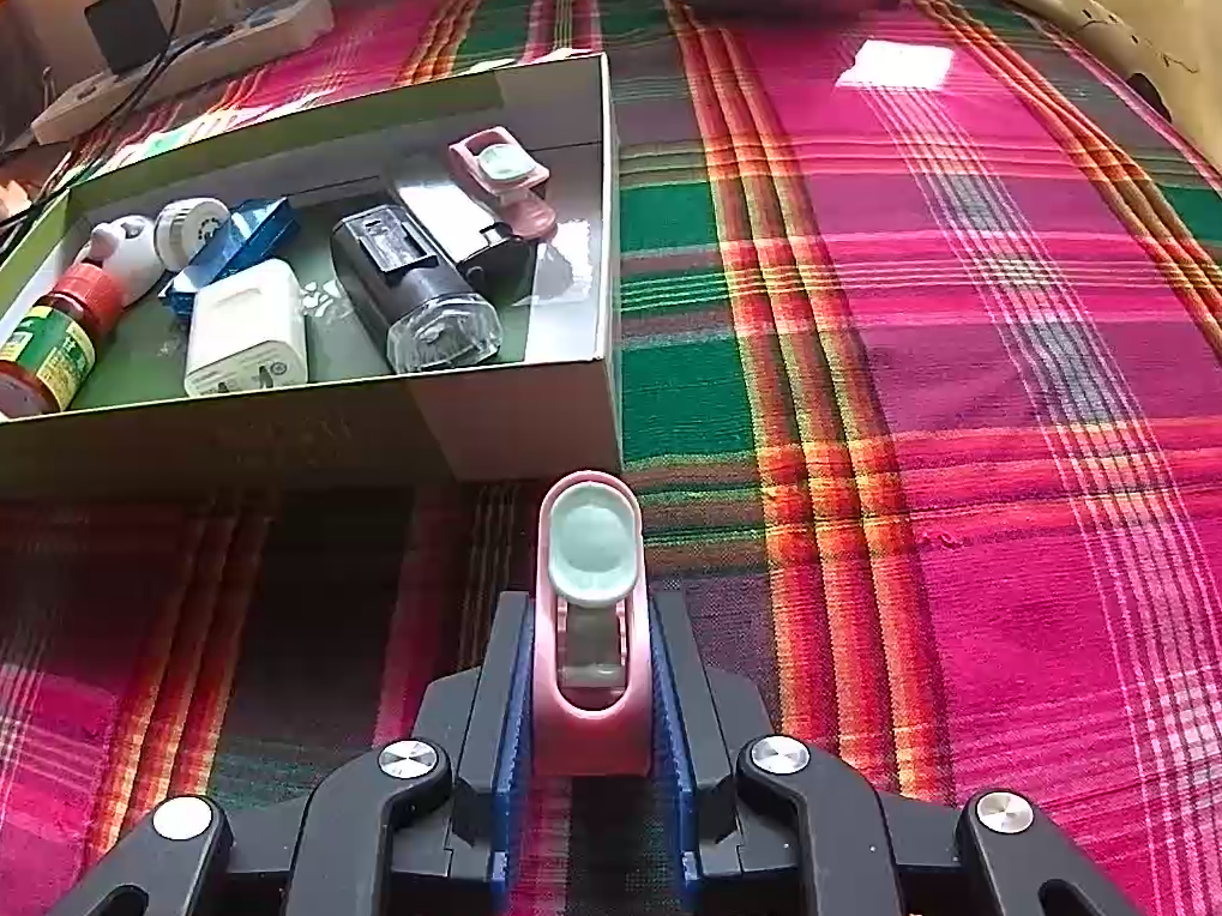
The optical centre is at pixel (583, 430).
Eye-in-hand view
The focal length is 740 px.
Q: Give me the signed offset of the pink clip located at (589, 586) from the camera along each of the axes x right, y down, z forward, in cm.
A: 0.1, 2.5, 11.5
